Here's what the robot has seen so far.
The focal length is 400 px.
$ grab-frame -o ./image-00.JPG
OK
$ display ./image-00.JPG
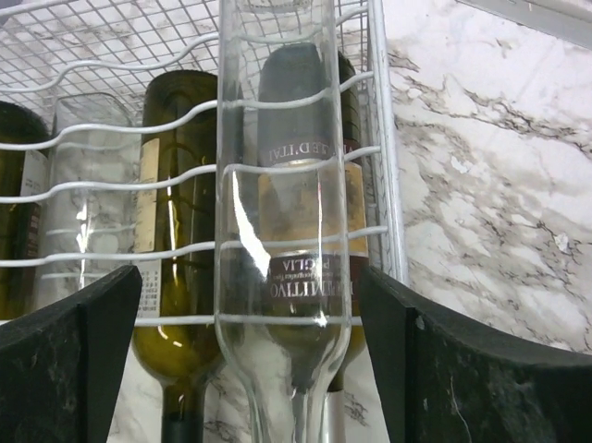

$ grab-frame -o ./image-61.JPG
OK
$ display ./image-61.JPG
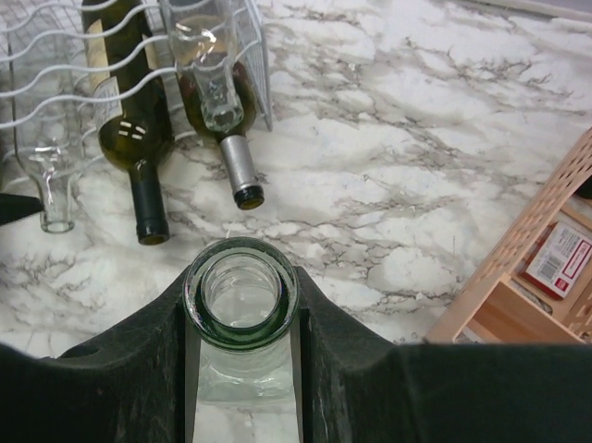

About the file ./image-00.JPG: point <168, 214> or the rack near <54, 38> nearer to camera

point <168, 214>

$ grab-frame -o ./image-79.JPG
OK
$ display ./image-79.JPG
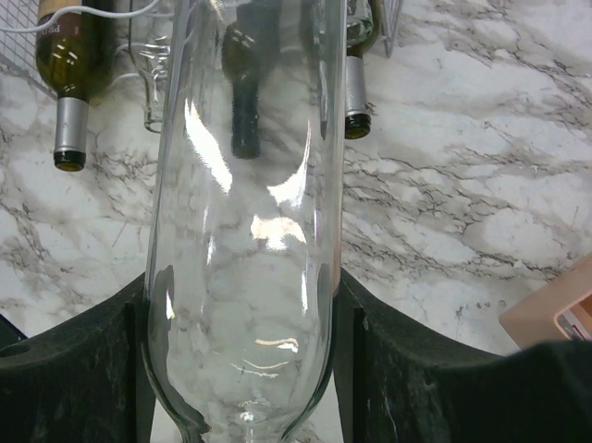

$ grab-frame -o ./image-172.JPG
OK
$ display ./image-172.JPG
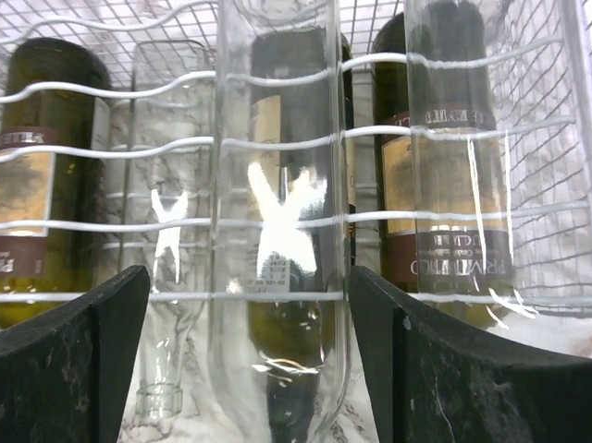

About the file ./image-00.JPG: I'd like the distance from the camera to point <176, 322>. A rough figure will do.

21 cm

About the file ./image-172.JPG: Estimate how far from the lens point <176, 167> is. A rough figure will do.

33 cm

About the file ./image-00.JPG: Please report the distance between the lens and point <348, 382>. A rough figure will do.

29 cm

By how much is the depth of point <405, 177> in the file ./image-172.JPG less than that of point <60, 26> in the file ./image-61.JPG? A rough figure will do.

27 cm

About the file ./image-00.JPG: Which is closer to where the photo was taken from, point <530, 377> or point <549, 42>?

point <530, 377>

